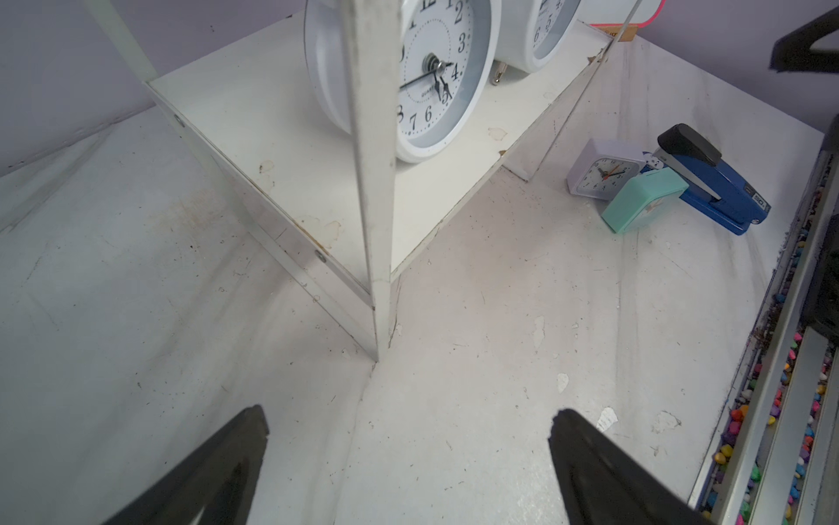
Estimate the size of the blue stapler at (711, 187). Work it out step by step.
Physical size ≈ 15.4 cm
Opposite edges: (662, 134), (748, 226)
Size in pixels = √((748 − 662)² + (226 − 134)²) = 126 px
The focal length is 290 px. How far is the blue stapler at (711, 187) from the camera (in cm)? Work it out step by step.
Depth = focal length × physical size ÷ size in pixels = 290 × 15.4 ÷ 126 = 35.4 cm
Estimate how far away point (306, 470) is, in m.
0.241
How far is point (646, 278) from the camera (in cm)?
34.1
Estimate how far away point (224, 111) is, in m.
0.181
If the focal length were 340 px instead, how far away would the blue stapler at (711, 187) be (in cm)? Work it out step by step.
Depth = focal length × physical size ÷ size in pixels = 340 × 15.4 ÷ 126 = 41.6 cm
